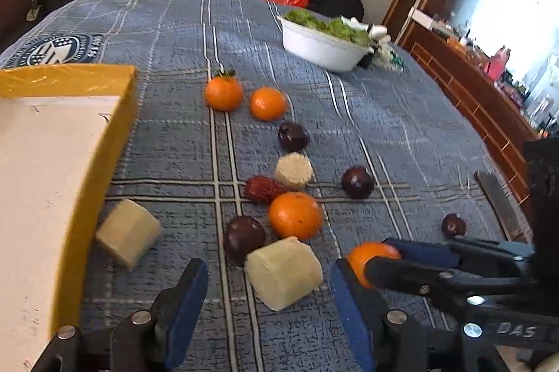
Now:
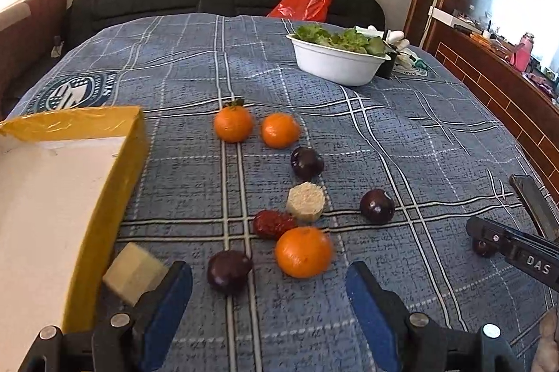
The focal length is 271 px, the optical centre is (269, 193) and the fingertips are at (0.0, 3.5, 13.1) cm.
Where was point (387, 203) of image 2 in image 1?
[367, 180]
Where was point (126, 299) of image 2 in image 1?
[119, 257]
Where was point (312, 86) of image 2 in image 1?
[297, 68]
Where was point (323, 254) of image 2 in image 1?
[315, 219]
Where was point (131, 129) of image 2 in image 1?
[126, 89]
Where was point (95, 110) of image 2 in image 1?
[87, 66]
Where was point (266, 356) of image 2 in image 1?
[262, 316]
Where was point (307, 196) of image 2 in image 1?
[296, 166]
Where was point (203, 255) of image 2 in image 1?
[196, 215]
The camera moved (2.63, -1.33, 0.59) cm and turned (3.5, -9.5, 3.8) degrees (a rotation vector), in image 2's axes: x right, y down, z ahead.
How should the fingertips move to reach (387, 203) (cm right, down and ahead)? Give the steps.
In image 1: (367, 180)
Lens distortion: too large to triangulate
Depth ≈ 19.6 cm
Right of the camera ≈ 9.2 cm
Down from the camera ≈ 0.8 cm
From the fingertips = (right, down, depth) - fingertips = (9.2, 0.8, 19.6) - (0.0, 3.5, 13.1) = (9.2, -2.7, 6.5) cm
Is that point where the fingertips would close? no
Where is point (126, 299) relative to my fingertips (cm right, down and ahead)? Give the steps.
In image 1: (119, 257)
Lens distortion: too large to triangulate
Depth ≈ 12.9 cm
Right of the camera ≈ -8.1 cm
Down from the camera ≈ 6.0 cm
From the fingertips = (right, down, depth) - fingertips = (-8.1, 6.0, 12.9) - (0.0, 3.5, 13.1) = (-8.1, 2.5, -0.2) cm
Is that point where the fingertips would close? no
